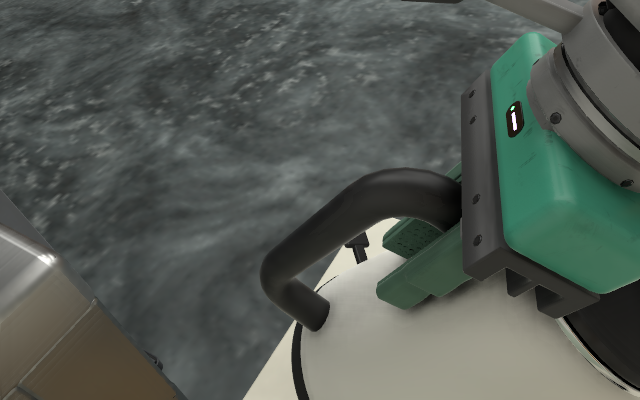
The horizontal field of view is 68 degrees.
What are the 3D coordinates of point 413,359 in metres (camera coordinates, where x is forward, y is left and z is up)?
(0.259, -0.051, -0.086)

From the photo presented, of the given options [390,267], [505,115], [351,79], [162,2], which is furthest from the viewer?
[162,2]

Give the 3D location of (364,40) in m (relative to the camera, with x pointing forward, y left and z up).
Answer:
(2.645, -0.246, 0.882)

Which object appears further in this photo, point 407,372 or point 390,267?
point 390,267

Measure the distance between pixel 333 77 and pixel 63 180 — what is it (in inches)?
53.78

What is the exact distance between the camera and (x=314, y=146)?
2.076 m

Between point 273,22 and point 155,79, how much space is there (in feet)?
2.662

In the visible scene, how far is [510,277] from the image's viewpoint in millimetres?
182

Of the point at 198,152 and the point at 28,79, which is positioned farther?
the point at 28,79

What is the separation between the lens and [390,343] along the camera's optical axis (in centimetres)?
27.0

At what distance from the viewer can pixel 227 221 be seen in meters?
1.839

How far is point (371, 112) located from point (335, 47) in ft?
2.129

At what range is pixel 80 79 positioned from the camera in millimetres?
2799

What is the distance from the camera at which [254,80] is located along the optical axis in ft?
8.266

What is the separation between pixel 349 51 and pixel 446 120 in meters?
0.792

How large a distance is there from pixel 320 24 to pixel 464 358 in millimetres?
2845

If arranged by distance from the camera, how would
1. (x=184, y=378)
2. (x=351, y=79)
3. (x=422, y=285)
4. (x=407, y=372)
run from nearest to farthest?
(x=422, y=285) < (x=407, y=372) < (x=184, y=378) < (x=351, y=79)

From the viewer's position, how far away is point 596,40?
0.486ft

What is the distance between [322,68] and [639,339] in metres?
2.420

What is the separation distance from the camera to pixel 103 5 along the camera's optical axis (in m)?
3.544

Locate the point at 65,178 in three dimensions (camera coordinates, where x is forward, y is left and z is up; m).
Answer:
(2.169, 1.154, 0.097)

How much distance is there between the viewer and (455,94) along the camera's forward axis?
219.0 cm

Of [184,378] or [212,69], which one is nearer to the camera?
[184,378]
